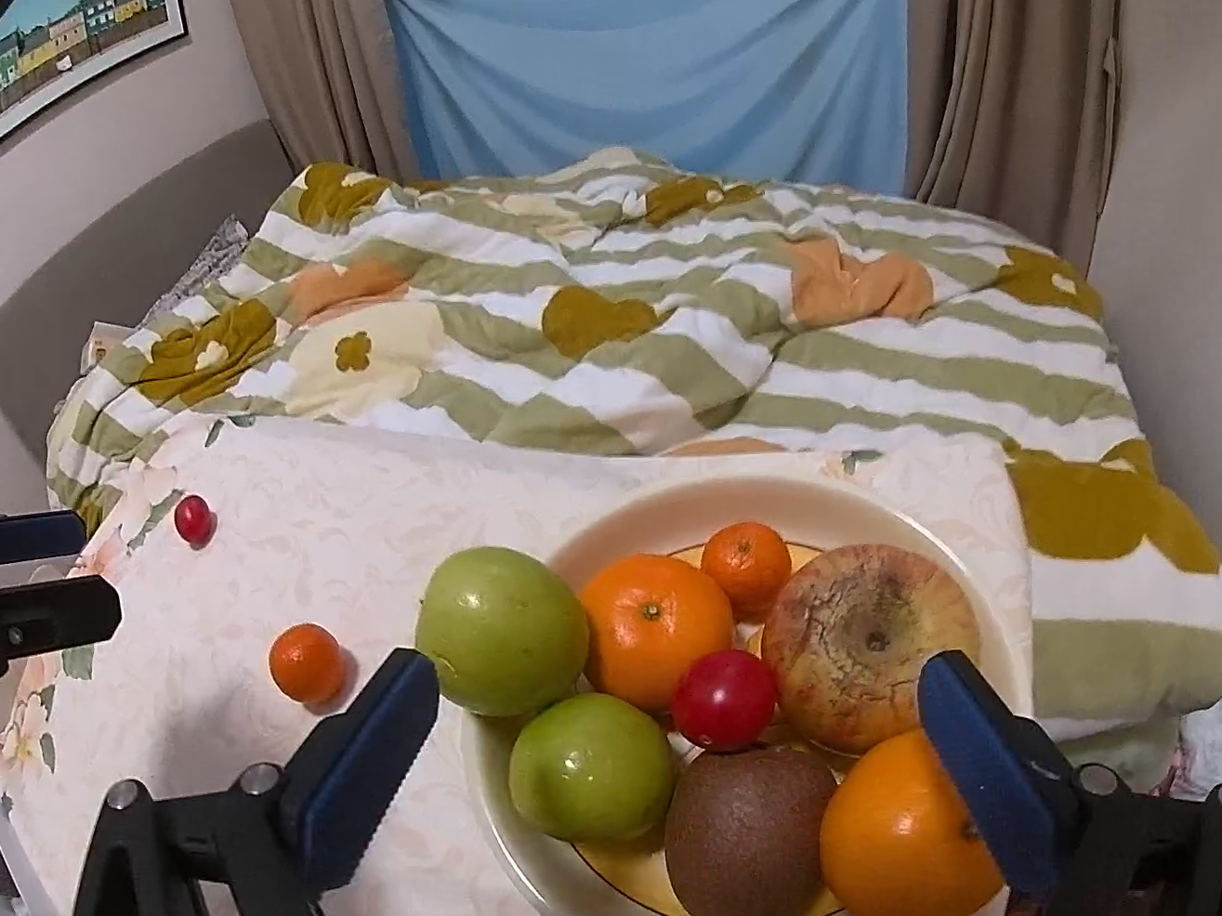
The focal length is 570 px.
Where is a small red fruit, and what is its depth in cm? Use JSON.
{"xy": [726, 698], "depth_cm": 15.8}
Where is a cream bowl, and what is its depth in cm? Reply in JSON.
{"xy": [768, 495], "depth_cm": 24.1}
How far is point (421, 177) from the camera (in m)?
1.346
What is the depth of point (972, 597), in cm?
19.5
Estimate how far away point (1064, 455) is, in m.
0.507
